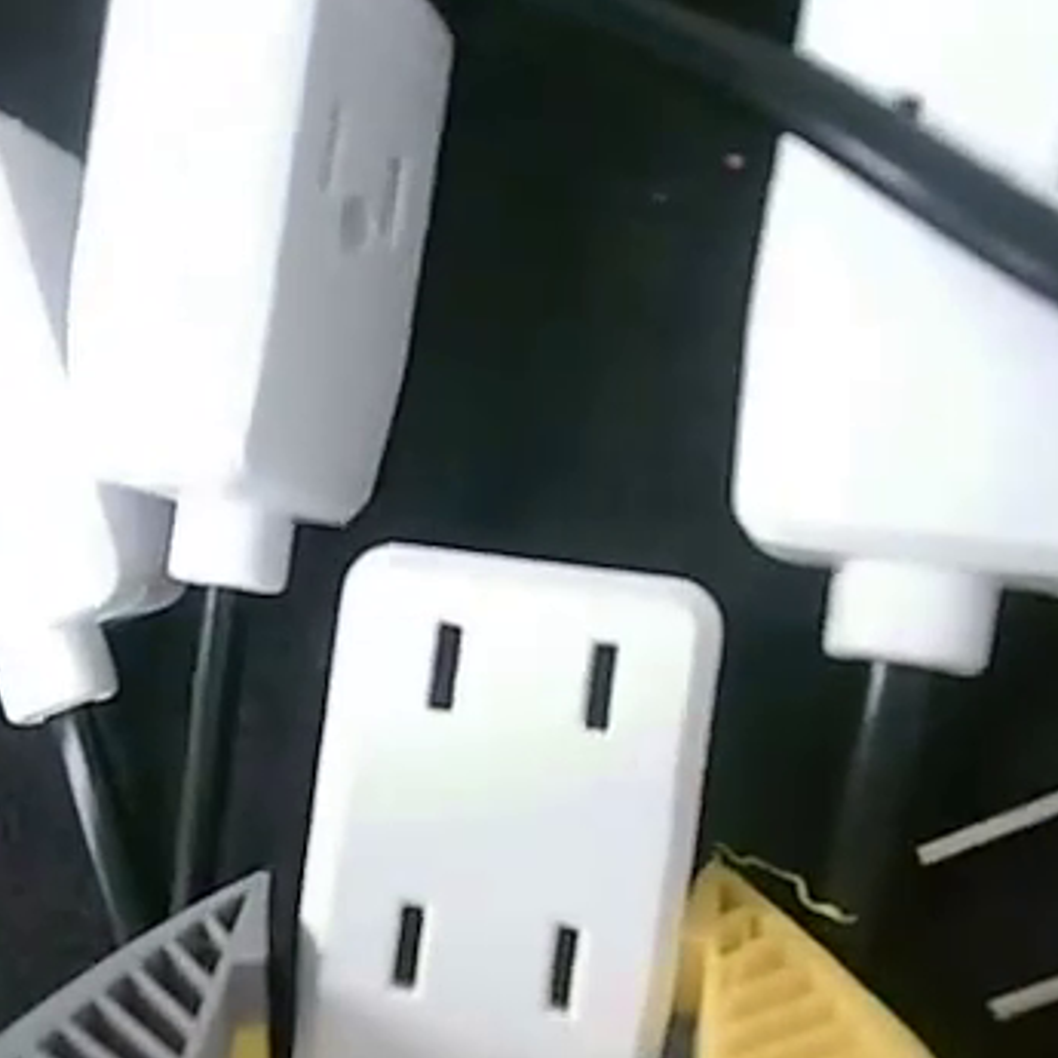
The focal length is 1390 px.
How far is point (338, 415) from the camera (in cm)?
12.7
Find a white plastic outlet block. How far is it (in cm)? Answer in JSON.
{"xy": [516, 734], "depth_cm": 10.8}
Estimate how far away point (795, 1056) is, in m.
0.098
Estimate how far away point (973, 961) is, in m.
0.116
